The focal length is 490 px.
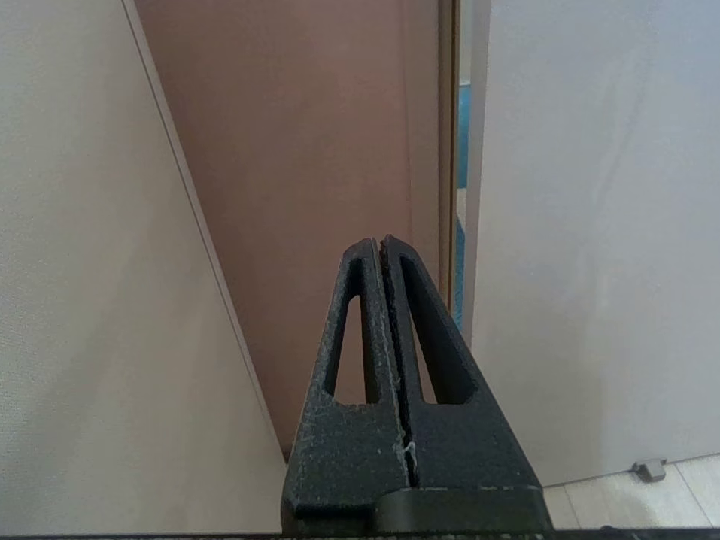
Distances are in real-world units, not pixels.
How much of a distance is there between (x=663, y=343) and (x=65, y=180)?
0.70m

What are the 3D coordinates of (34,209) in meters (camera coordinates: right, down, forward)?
(-0.166, -0.031, 0.241)

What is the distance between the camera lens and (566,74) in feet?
1.42

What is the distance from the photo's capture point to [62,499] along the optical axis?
23.3cm

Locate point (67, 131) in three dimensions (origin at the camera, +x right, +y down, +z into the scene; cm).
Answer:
(-17.2, -8.2, 27.9)

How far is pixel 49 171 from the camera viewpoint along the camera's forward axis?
256mm

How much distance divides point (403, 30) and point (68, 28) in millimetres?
335

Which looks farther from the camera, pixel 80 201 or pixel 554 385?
pixel 554 385

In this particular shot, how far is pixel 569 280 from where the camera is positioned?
570mm

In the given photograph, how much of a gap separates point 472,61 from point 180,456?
0.41 metres

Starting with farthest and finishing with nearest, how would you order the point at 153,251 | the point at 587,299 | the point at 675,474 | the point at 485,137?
the point at 675,474, the point at 587,299, the point at 485,137, the point at 153,251

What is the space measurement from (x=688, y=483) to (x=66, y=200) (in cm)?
95.7

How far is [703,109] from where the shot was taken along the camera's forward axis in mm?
467

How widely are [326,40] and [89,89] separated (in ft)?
0.92

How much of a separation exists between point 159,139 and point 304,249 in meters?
0.28

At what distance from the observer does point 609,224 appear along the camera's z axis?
531mm

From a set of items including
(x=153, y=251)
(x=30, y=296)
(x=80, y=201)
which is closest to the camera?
(x=30, y=296)

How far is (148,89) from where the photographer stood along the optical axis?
0.42 meters

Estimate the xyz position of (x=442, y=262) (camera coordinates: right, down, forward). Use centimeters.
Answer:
(10.2, -0.9, 61.3)

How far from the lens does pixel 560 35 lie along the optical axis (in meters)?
0.41

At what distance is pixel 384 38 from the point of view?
1.721ft
